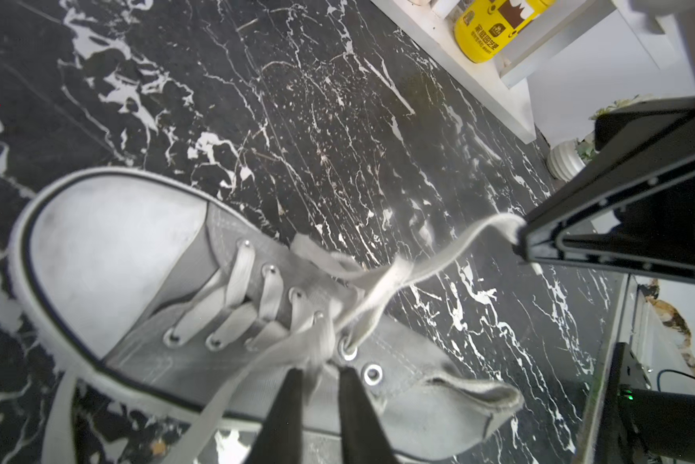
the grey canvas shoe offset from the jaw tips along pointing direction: 2 cm
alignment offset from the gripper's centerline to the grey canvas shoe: left 6 cm / up 1 cm
